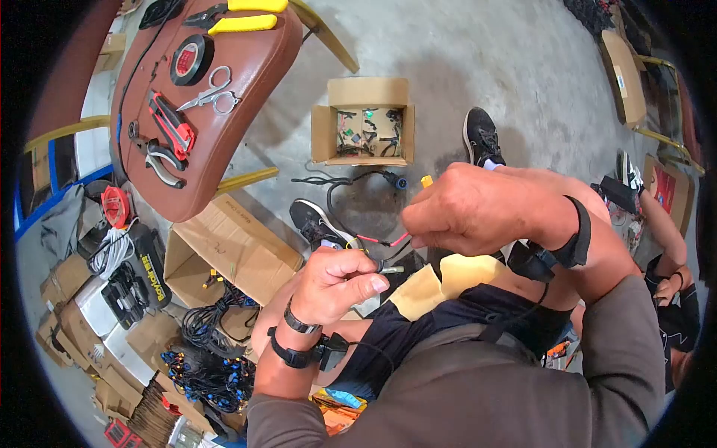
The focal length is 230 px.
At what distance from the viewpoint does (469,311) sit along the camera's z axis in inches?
15.19

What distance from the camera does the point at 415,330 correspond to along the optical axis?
0.436 meters

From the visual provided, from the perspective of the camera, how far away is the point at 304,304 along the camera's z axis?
0.233 m

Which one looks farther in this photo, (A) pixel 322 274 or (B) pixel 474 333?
(B) pixel 474 333

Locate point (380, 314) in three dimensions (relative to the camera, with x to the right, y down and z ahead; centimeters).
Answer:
(3.8, 20.0, 50.6)

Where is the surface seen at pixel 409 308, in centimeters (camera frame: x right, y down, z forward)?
(10.6, 19.0, 51.0)

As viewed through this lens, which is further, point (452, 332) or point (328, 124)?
point (328, 124)

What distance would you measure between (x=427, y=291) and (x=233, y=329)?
0.670m

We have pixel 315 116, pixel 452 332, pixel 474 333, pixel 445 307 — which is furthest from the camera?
pixel 315 116

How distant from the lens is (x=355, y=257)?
0.776 feet

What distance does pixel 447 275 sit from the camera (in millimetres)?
470

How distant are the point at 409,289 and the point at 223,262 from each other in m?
0.493

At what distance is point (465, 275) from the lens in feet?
1.488

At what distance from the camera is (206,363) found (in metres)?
0.911

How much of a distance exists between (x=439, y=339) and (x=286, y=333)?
269 millimetres

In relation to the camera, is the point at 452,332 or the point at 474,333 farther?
the point at 452,332

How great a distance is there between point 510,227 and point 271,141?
71.6cm

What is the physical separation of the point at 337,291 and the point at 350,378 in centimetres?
26.7

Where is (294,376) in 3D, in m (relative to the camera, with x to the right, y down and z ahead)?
(-0.103, 0.219, 0.274)

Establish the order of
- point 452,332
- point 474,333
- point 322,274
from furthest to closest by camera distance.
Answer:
1. point 452,332
2. point 474,333
3. point 322,274

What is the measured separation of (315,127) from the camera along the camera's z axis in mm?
492

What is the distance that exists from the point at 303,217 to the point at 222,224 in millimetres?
258

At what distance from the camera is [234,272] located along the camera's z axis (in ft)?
1.750
